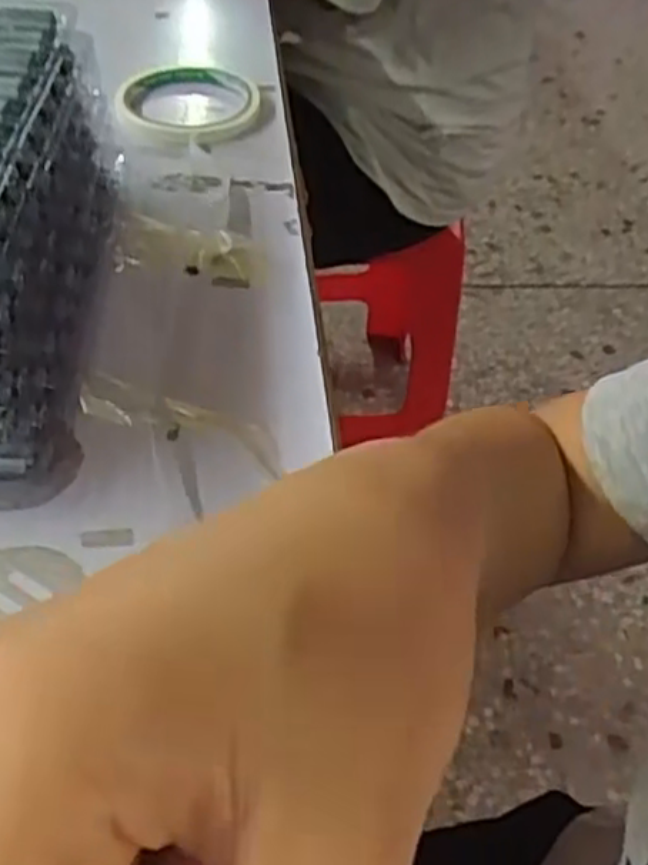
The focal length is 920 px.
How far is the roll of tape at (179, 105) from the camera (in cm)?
59.5
